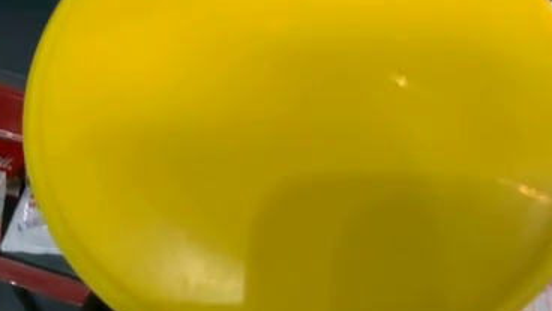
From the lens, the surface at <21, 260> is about 693 mm away.
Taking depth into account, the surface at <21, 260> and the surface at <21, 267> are 12 mm apart.
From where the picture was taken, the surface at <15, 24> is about 387 mm away.
